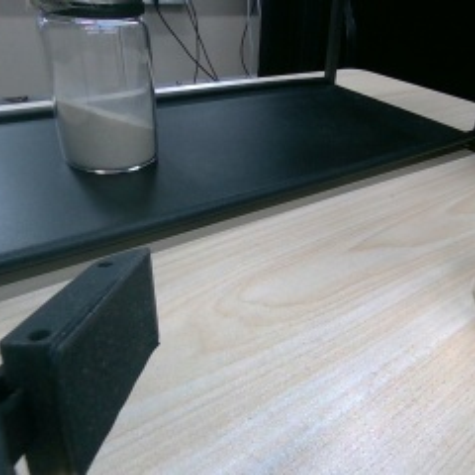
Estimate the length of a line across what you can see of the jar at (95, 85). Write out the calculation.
True size ≈ 5.2 cm
Edges: (54, 89), (150, 81)
Size in pixels = √((150 − 54)² + (89 − 81)²) = 96 px
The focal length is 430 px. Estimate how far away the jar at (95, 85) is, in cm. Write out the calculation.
Depth = focal length × true size / size in pixels = 430 × 5.2 / 96 = 23.3 cm
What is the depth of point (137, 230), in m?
0.210
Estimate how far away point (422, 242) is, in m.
0.243
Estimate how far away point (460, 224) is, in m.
0.264
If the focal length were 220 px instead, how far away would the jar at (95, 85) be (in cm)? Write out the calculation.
Depth = focal length × true size / size in pixels = 220 × 5.2 / 96 = 11.9 cm
